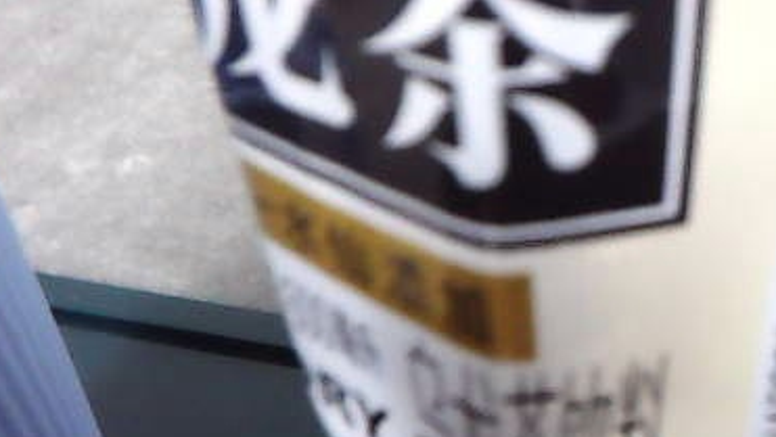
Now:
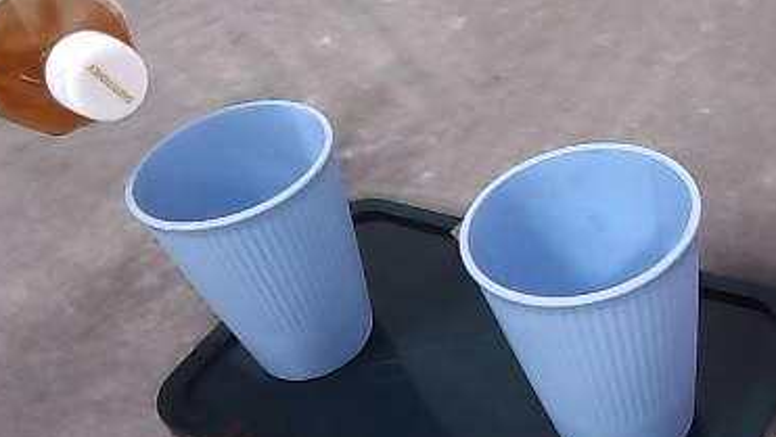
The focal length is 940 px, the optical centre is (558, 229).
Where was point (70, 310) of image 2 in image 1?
out of view
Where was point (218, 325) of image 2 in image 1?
out of view
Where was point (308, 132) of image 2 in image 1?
out of view
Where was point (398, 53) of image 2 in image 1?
out of view
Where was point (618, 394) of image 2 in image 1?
out of view
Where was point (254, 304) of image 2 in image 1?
out of view
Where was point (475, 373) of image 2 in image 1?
out of view
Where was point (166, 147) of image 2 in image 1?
out of view
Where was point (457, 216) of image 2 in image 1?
out of view
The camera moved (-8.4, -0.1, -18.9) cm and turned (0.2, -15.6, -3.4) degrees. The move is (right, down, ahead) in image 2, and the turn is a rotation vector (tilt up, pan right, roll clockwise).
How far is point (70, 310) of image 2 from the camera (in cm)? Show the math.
Same point in image 1: out of view, so can't triangulate
Depth by eye ~ 49.6 cm
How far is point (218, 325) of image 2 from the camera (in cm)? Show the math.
Same point in image 1: out of view, so can't triangulate
Depth by eye ~ 46.2 cm
